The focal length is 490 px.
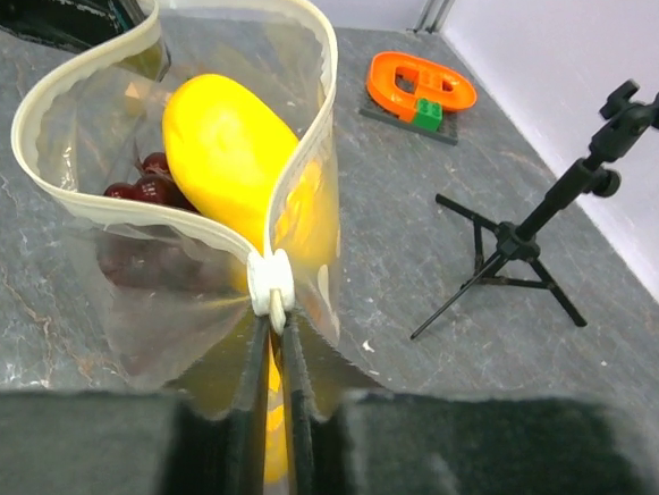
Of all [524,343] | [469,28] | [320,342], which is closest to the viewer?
[320,342]

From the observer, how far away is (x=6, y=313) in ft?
1.073

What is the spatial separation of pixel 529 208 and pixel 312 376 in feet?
1.834

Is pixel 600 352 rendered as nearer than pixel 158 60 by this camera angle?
No

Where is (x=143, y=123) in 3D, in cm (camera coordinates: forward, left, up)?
(23.6, 9.3, 6.2)

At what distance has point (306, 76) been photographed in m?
0.234

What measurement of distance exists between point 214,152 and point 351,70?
1.647 ft

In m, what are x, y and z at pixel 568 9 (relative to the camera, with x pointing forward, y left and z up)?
(0.655, -0.302, 0.303)

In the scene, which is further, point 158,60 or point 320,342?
point 158,60

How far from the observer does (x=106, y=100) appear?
0.206 meters

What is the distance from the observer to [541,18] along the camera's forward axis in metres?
0.688

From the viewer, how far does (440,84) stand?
2.144ft

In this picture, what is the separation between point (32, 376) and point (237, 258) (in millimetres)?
258

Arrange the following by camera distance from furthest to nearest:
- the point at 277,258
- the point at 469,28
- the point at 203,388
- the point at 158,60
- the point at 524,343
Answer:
the point at 469,28
the point at 524,343
the point at 158,60
the point at 277,258
the point at 203,388

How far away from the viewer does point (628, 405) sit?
0.454 m

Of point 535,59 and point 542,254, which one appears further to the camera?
point 535,59

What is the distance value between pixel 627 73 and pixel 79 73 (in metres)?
0.615

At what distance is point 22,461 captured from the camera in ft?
0.096

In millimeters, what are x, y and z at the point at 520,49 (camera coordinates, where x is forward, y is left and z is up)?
(724, -268, 281)

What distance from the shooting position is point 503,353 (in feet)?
1.462

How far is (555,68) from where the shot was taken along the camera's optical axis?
0.678 metres

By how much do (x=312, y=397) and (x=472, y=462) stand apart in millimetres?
43

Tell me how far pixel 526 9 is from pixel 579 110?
17.2 centimetres
